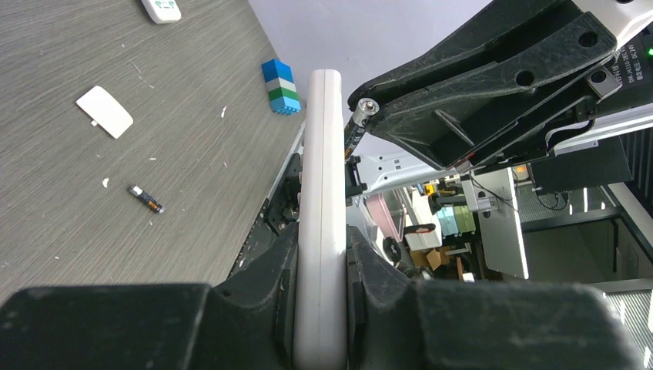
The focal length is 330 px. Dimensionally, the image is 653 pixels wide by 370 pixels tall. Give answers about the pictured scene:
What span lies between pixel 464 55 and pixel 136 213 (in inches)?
13.57

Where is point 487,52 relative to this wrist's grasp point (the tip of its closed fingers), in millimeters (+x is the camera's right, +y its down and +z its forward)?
(87, -88, 22)

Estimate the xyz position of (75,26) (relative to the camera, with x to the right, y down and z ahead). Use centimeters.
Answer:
(-26.2, -16.6, 34.3)

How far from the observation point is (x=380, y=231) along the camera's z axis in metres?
1.026

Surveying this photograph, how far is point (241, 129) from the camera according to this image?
55.8cm

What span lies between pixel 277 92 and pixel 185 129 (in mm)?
256

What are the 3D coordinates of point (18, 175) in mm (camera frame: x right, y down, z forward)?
(-253, -9, 269)

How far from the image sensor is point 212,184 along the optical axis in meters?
0.466

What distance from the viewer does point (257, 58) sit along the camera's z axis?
0.666 meters

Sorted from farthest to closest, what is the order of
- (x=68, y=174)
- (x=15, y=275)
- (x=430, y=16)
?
(x=430, y=16)
(x=68, y=174)
(x=15, y=275)

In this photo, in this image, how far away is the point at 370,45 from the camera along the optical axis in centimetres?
72.8

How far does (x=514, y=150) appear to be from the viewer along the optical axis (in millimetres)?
299

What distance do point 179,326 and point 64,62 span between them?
40.1 cm

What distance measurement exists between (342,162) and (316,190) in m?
0.018

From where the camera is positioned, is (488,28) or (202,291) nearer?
(202,291)

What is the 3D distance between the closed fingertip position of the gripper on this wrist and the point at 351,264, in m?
0.053

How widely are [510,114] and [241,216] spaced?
1.335 ft

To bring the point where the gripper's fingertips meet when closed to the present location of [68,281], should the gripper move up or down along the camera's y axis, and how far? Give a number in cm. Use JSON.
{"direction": "down", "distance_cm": 6.4}

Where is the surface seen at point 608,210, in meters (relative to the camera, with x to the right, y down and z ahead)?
(3.630, 0.320, 4.232)

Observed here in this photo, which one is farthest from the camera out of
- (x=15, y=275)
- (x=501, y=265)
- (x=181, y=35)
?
(x=501, y=265)

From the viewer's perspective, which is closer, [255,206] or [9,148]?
[9,148]

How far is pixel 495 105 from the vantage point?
0.181 meters

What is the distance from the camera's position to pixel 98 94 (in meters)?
0.344

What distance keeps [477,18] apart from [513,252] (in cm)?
99.5

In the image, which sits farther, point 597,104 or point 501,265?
point 501,265

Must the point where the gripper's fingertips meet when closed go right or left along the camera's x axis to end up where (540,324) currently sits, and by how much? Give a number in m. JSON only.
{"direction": "right", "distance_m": 0.024}

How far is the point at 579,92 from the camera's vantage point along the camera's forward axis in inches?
6.95
